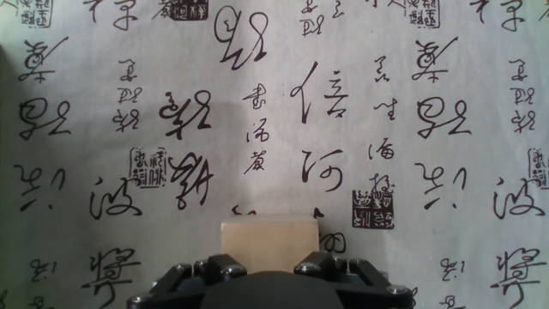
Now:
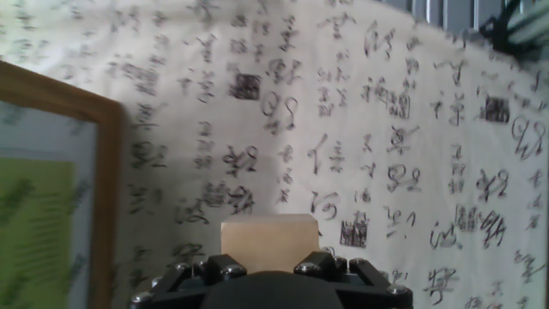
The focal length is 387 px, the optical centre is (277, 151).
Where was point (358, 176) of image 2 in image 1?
[371, 120]
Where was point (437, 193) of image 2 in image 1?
[497, 135]
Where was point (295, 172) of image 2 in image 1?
[273, 122]
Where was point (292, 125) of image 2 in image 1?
[262, 53]
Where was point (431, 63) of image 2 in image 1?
out of view
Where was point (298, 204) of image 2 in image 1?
[281, 171]
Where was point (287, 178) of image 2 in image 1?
[261, 133]
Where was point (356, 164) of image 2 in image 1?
[367, 102]
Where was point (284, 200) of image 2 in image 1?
[259, 167]
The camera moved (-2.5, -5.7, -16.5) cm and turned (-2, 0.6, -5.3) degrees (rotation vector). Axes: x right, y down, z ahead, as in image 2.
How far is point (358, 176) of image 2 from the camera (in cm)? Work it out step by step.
Match in image 1: (371, 120)
Lens distortion: small
Corrected for the turn = (371, 120) rotated by (2, -0.6, 5.3) degrees = (370, 115)
Parallax in y = 115 - 176 = -61 px
Pixels from centre = 115 - 151 = -36 px
Depth = (focal length × move down - pixels from centre × move ahead) / parallax = (387 × (-5.7) - (-36) × (-16.5)) / (-61) = (-2205.9 - 594) / (-61) = -2799.9 / (-61) = 45.9 cm
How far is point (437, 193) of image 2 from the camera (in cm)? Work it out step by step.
Match in image 1: (497, 135)
Lens distortion: small
Corrected for the turn = (497, 135) rotated by (2, -0.6, 5.3) degrees = (493, 142)
Parallax in x = 493 - 437 = 56 px
Pixels from centre = 493 - 277 = 216 px
Depth = (focal length × move right - pixels from centre × move ahead) / parallax = (387 × (-2.5) - 216 × (-16.5)) / 56 = (-967.5 - (-3564)) / 56 = 2596.5 / 56 = 46.4 cm
